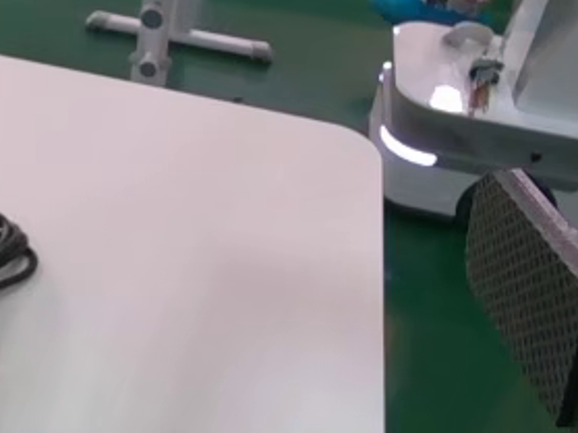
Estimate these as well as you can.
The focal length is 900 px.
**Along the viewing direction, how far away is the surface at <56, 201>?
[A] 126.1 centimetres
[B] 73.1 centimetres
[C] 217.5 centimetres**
B

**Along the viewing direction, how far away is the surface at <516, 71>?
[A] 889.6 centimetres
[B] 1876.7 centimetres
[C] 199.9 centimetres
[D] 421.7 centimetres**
C

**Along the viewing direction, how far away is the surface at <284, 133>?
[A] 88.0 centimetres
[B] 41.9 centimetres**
A

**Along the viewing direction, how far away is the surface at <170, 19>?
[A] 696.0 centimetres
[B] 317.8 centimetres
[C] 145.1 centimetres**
C

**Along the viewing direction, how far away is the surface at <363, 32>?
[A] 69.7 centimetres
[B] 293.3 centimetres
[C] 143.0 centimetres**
B

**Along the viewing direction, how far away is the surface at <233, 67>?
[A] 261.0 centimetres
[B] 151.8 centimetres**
A

